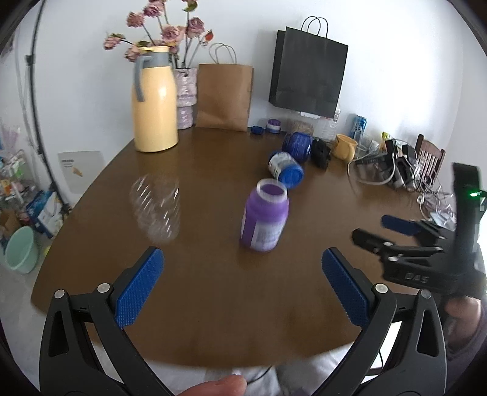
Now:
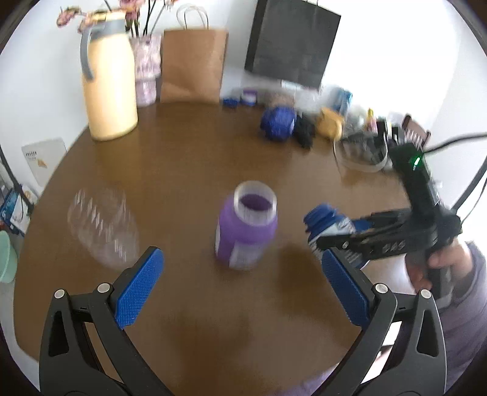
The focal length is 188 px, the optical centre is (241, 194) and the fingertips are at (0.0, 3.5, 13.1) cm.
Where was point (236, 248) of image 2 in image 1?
[257, 227]
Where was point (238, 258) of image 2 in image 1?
[258, 237]
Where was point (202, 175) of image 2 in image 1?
[232, 184]
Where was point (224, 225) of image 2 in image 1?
[249, 205]
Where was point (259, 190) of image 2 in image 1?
[275, 181]
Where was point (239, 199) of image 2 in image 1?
[260, 186]
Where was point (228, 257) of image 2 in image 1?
[250, 238]
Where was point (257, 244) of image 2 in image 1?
[274, 221]
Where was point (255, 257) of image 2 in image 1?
[273, 238]
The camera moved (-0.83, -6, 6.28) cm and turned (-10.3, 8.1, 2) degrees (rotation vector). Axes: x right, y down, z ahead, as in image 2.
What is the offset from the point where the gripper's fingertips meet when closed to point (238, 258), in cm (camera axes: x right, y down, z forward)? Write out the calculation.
Match in image 1: (258, 237)
Lens distortion: small
Corrected for the turn = (258, 237) rotated by (10.3, -8.1, -2) degrees = (232, 202)
Parallax in y = 202 - 258 = -56 px
Pixels from centre = 202 - 194 = 8 px
Depth = (focal length · move down - pixels from centre · move ahead) / parallax = (188 · (-6) - 8 · 6.28) / (-56) = (-1128 - 50.24) / (-56) = -1178.24 / (-56) = 21.0 cm
Right of the camera ≈ -0.4 cm
Down from the camera ≈ 7.6 cm
Offset = (right, down, depth) - fingertips = (-0.4, 7.6, 21.0) - (0.0, 3.5, 13.1) = (-0.4, 4.1, 7.9) cm
Between the fingers? no
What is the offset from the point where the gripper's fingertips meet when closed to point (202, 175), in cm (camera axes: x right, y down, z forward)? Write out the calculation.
Match in image 1: (232, 184)
Lens distortion: small
Corrected for the turn = (232, 184) rotated by (10.3, -8.1, -2) degrees = (203, 150)
Parallax in y = 150 - 175 = -25 px
Pixels from centre = 150 - 194 = -44 px
Depth = (focal length · move down - pixels from centre · move ahead) / parallax = (188 · (-6) - (-44) · 6.28) / (-25) = (-1128 - (-276.32)) / (-25) = -851.68 / (-25) = 34.1 cm
Right of the camera ≈ -7.3 cm
Down from the camera ≈ -3.6 cm
Offset = (right, down, depth) - fingertips = (-7.3, -3.6, 34.1) - (0.0, 3.5, 13.1) = (-7.3, -7.1, 21.0) cm
Between the fingers? no
